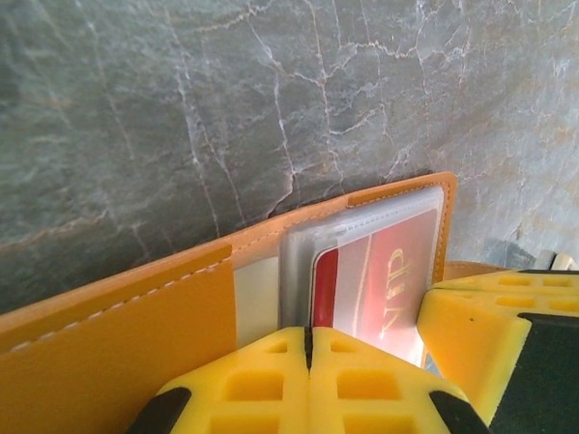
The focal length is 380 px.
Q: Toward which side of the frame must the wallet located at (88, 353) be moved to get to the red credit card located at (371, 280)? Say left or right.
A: right
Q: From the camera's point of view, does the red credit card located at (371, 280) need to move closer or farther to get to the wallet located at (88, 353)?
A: closer
